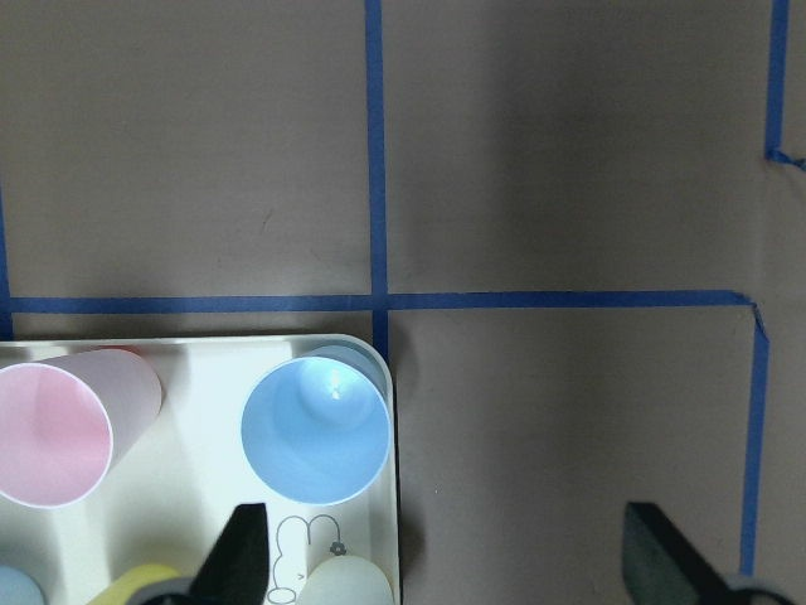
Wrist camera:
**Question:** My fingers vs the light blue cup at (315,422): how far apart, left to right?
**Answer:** Just about 71 millimeters to the left.

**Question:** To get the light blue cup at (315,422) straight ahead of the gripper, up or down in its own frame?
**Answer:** Move the gripper down.

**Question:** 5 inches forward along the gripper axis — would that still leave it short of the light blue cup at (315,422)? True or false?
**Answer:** true

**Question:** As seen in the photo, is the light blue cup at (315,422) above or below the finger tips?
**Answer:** In the photo, the light blue cup at (315,422) is above the finger tips.

